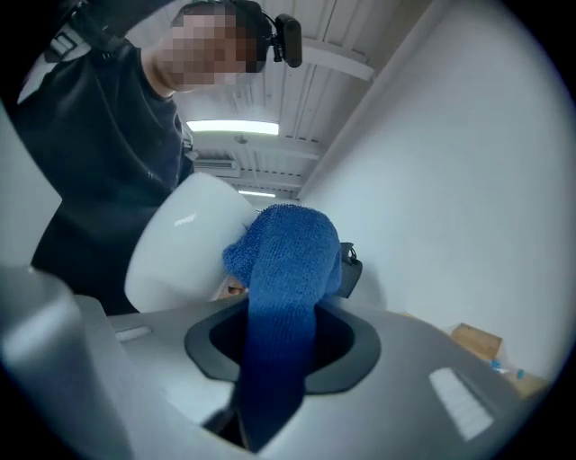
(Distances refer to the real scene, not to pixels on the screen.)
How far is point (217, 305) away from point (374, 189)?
129.9 cm

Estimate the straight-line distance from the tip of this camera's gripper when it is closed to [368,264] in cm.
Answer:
120.7

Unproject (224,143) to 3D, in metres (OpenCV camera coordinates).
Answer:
(-1.082, -1.444, 1.975)

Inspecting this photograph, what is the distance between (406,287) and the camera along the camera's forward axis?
2.118 ft

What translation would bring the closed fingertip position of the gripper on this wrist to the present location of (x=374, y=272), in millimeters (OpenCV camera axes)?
(711, 313, 855)

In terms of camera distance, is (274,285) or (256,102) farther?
(256,102)

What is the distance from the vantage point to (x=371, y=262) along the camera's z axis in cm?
102.0

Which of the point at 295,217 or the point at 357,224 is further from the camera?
the point at 357,224

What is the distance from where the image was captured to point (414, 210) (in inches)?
25.51

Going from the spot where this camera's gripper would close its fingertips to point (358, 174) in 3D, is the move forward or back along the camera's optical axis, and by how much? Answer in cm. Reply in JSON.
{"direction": "forward", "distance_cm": 116.0}

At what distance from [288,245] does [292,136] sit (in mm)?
2564

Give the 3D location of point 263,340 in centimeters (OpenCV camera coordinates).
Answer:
(-1.5, 6.7, 6.7)

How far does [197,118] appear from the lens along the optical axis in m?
1.569

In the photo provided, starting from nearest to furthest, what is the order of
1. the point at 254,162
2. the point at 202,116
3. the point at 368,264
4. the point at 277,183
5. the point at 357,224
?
the point at 368,264 < the point at 357,224 < the point at 202,116 < the point at 254,162 < the point at 277,183

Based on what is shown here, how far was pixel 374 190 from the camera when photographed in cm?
102.8

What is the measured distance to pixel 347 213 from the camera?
57.82 inches

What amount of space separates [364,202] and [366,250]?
0.445 m

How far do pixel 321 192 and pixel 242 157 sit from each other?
6.412ft

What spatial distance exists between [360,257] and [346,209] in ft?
1.965

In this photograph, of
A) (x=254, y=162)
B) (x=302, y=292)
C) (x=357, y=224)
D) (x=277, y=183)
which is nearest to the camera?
(x=302, y=292)

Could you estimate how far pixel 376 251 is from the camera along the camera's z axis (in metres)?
0.973

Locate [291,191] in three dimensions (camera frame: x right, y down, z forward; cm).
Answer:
(10.2, -116.6, 430.7)

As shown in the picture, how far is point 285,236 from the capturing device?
85 mm

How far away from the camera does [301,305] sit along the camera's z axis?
7.2 cm

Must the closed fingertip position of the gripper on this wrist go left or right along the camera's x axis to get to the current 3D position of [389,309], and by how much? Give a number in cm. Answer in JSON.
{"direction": "right", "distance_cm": 71.7}

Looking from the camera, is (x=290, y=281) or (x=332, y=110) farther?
(x=332, y=110)

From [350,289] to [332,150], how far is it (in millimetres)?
1920
